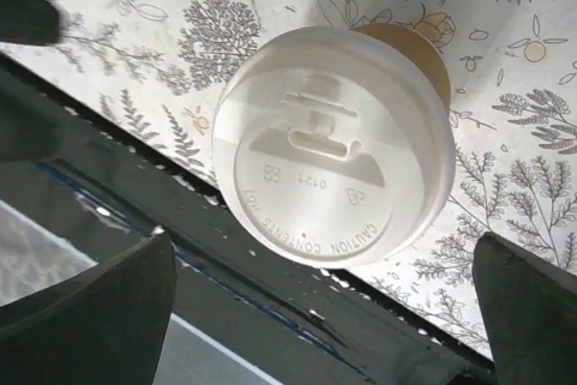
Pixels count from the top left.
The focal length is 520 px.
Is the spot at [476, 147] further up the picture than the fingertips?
Yes.

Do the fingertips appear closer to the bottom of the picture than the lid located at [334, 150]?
Yes.

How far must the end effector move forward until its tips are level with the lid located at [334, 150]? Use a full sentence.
Counting only the direction the gripper points, the lid located at [334, 150] is ahead of the jaw tips by 1.4in.

